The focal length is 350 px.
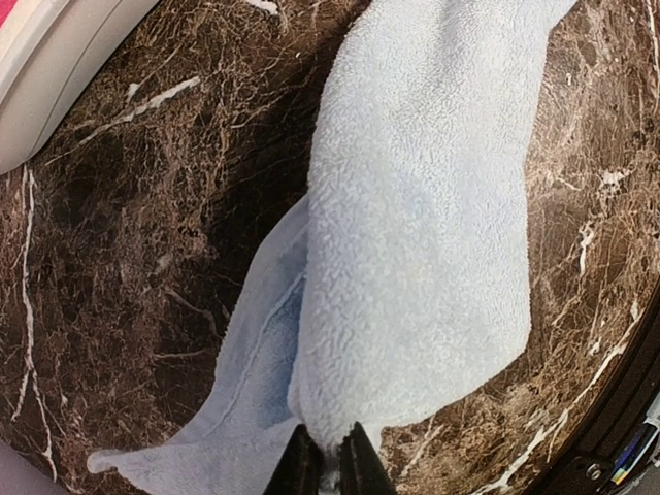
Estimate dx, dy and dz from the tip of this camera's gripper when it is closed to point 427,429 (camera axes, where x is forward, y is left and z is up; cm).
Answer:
(9.6, -6.2, -5.5)

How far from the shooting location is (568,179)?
0.537 ft

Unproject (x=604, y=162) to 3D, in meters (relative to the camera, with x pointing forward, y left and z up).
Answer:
(0.161, -0.170, 0.052)

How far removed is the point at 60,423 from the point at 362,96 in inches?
12.04

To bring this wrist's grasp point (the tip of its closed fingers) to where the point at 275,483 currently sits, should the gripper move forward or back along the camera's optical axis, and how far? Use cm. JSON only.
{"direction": "back", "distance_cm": 3.0}

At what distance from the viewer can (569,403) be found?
18.4 centimetres

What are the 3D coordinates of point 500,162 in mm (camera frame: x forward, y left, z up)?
(148, -84, 40)

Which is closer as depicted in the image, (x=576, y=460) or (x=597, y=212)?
(x=597, y=212)

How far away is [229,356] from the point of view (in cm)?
18.2

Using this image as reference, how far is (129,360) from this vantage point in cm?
18.9

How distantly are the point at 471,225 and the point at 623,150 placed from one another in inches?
5.36

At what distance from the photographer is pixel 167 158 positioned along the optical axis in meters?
0.170

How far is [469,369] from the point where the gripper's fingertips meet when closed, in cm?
7.5

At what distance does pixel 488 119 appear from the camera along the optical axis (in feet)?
0.473

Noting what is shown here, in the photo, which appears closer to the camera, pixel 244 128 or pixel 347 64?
pixel 347 64

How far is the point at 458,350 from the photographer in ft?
0.438

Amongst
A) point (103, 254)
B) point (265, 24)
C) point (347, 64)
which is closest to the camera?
point (347, 64)

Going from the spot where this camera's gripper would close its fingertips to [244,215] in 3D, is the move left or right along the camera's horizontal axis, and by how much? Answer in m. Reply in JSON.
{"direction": "left", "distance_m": 0.041}

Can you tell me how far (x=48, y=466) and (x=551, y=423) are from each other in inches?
16.41

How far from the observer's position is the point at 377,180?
12.3 cm

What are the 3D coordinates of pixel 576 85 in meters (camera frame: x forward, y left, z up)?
(0.155, -0.150, 0.096)

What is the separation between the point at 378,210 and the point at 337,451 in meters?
0.079

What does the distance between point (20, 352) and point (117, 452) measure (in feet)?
0.352

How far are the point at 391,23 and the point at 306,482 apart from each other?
0.166m

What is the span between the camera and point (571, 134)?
0.160 metres

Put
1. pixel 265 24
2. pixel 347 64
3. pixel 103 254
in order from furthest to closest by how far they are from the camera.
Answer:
pixel 103 254 > pixel 265 24 > pixel 347 64
